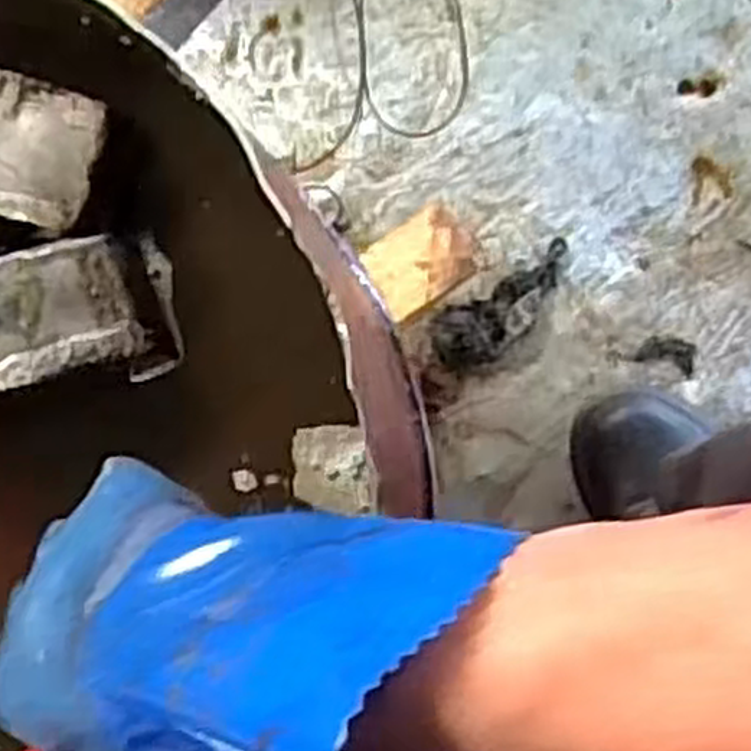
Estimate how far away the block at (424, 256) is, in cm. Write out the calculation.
Opposite edges: (377, 292), (467, 230)
Real size ≈ 6.5 cm
Size in pixels = √((467 − 377)² + (292 − 230)²) = 109 px
Focal length ≈ 1110 px
Depth = focal length × real size ÷ size in pixels = 1110 × 6.5 ÷ 109 = 66.2 cm
